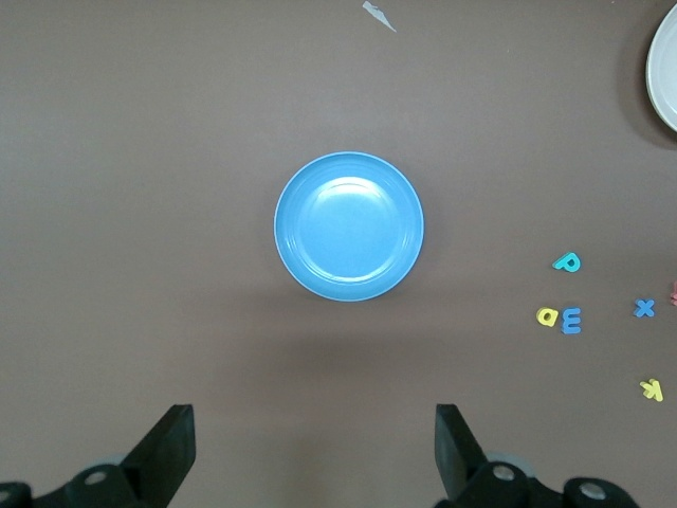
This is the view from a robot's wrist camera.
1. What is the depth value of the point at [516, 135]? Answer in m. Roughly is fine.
0.54
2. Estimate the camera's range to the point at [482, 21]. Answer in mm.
518
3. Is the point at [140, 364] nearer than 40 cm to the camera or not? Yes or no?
no
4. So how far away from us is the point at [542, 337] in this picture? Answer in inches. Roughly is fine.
23
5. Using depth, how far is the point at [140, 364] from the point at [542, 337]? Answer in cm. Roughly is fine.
58
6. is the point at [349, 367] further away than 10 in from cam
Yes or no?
yes
